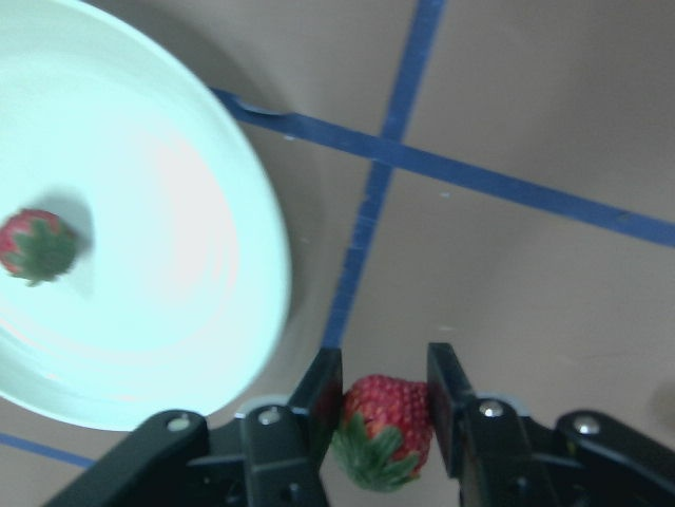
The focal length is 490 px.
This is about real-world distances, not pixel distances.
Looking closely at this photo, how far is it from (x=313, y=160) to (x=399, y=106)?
42 mm

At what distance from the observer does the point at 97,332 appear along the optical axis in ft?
0.84

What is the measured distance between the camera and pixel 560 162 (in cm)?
19.9

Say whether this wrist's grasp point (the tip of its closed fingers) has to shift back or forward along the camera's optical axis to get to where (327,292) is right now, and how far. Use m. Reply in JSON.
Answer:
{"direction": "forward", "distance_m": 0.079}

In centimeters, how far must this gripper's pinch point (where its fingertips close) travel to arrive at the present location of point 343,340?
9.1

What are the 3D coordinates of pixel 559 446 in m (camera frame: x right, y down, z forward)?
(0.046, 0.041, 0.105)

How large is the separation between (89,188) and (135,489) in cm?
17.4

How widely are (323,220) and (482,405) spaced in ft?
0.41

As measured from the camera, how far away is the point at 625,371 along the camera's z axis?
0.771 ft

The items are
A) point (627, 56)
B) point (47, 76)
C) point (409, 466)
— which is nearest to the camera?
point (409, 466)

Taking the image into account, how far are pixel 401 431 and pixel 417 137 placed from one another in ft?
0.39

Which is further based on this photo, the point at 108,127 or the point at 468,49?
the point at 108,127

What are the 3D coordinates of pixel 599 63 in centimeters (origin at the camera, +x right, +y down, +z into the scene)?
(9.4, -7.0, 18.3)

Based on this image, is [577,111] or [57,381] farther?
[57,381]

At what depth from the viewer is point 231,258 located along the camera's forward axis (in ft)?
0.74

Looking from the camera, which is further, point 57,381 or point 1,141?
point 57,381

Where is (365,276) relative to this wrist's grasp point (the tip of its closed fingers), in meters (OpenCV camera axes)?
(-0.002, -0.027, 0.073)

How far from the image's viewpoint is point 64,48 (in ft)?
0.64

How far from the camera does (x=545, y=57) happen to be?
0.18 meters

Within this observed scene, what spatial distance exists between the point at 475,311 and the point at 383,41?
0.12 m

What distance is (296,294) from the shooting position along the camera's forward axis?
0.24 m

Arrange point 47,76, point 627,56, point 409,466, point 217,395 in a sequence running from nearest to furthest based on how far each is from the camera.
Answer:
point 409,466 → point 627,56 → point 47,76 → point 217,395

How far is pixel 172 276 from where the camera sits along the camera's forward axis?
238 millimetres

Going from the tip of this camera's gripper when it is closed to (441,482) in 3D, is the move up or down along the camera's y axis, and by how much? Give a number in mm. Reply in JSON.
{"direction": "down", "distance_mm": 92}

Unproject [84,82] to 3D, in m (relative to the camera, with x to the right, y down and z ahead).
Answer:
(-0.108, -0.070, 0.203)

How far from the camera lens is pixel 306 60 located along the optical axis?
0.20 meters

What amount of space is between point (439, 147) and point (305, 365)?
5.16 inches
